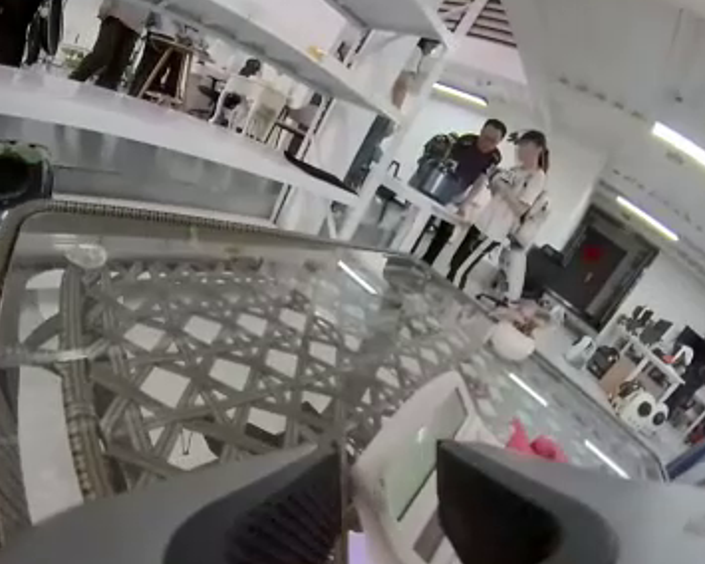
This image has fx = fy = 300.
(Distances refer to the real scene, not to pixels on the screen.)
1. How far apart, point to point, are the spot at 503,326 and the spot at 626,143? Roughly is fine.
4.7 m.
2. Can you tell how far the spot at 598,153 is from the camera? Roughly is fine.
3.5 m.
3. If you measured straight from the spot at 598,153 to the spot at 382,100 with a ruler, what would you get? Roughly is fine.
4.5 m.
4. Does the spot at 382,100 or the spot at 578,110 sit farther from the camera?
The spot at 578,110.
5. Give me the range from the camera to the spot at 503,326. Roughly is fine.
0.4 m.
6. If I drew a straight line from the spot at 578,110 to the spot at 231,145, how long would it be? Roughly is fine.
4.4 m.
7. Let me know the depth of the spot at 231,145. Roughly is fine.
1.0 m.
